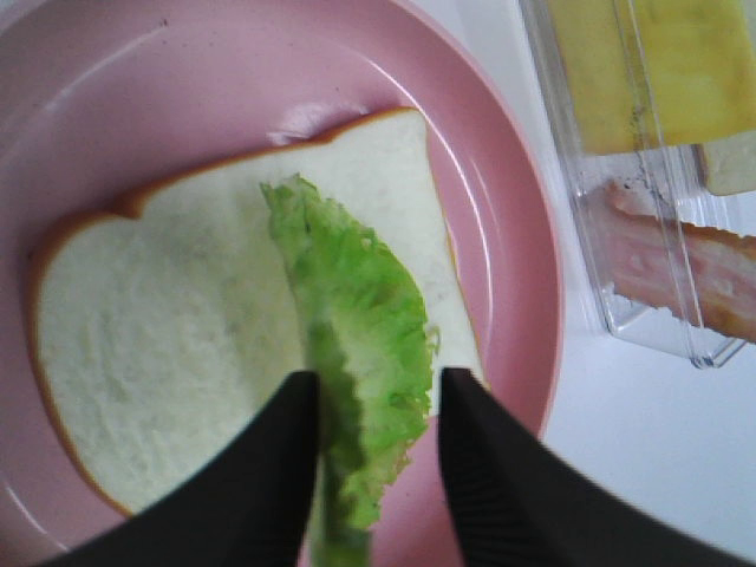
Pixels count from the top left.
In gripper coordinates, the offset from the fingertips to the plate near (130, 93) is 3 in to the left, 2 in up and 3 in forward.
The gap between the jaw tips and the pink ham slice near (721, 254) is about 7 in.
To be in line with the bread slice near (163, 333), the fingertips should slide 2 in to the left.
